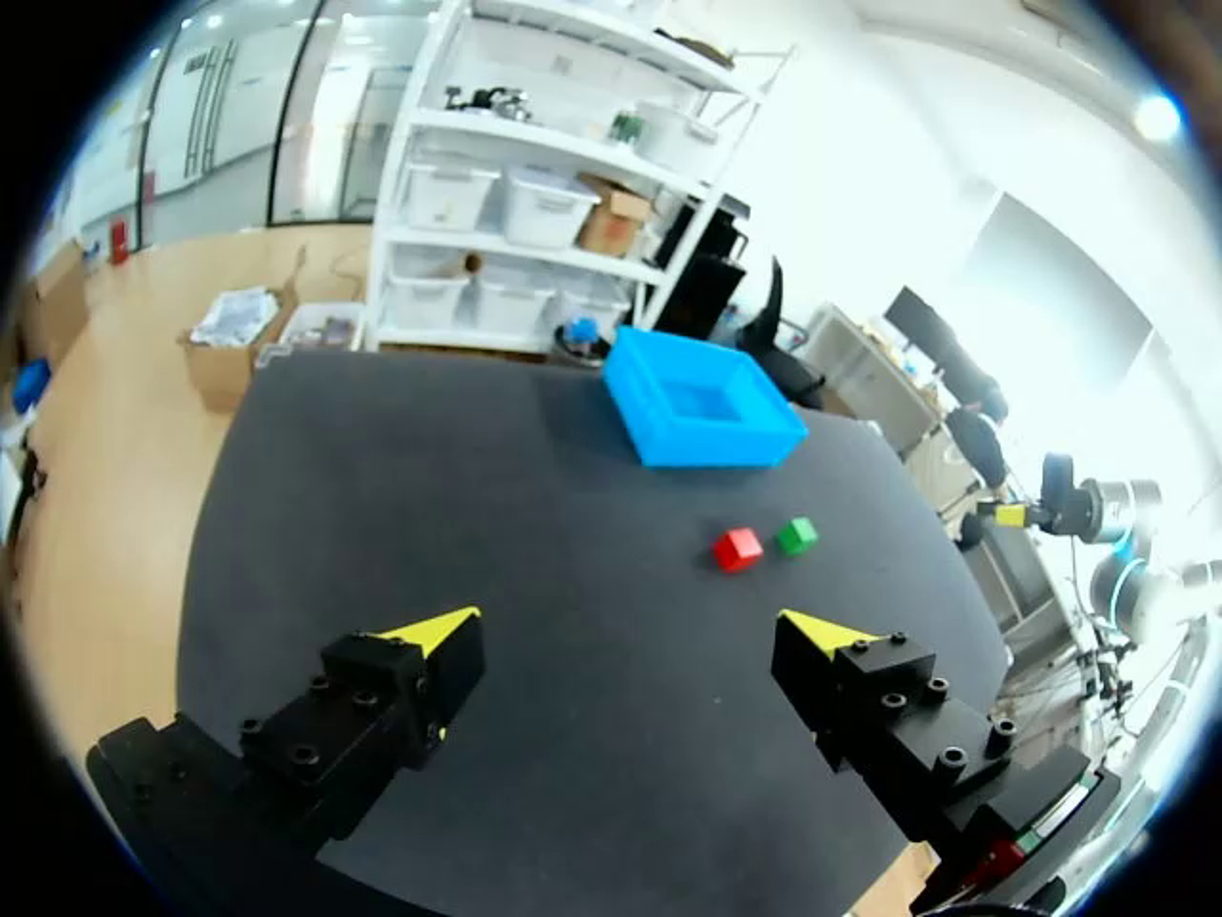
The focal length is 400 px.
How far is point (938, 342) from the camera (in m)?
2.277
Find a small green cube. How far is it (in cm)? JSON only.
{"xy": [799, 535], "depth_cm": 41.3}
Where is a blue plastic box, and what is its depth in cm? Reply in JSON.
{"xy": [697, 405], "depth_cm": 55.3}
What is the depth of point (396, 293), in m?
1.172
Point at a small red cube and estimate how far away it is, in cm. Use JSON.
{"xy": [736, 549], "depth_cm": 36.0}
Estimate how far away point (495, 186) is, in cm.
110.8
